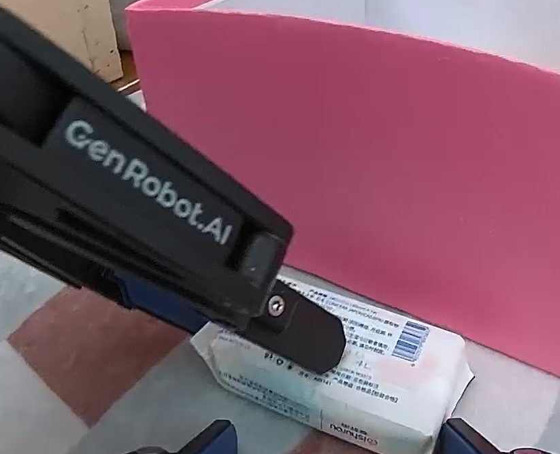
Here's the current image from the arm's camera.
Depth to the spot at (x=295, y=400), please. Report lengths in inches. about 5.8 in
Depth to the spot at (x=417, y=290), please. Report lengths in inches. about 7.2 in
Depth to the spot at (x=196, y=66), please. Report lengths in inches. about 7.1 in
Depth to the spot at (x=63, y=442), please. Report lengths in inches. about 6.4 in
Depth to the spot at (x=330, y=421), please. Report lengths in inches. about 5.6 in
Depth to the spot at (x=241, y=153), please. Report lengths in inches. about 7.7 in
